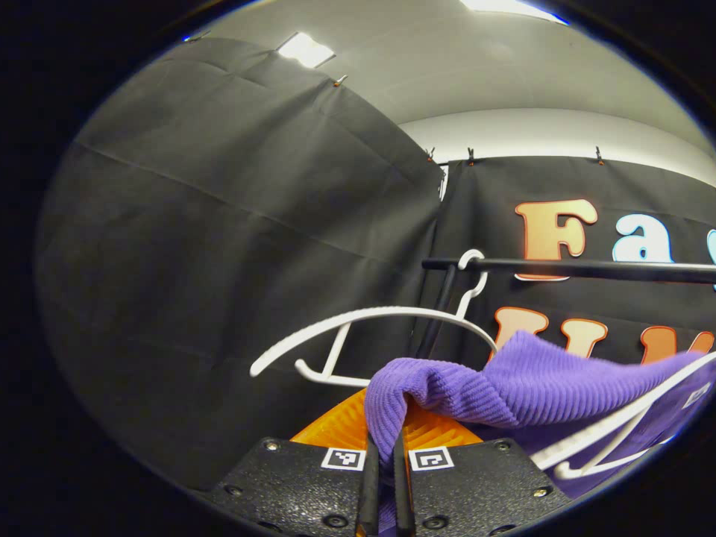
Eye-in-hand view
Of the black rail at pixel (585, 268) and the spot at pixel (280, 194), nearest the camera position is the black rail at pixel (585, 268).
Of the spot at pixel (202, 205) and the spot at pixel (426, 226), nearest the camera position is the spot at pixel (202, 205).
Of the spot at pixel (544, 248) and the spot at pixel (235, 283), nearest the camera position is the spot at pixel (235, 283).
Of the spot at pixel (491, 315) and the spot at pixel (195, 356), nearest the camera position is the spot at pixel (195, 356).
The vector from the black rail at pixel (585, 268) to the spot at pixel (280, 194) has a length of 0.572 m.
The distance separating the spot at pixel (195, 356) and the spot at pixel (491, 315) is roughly 0.765 m.
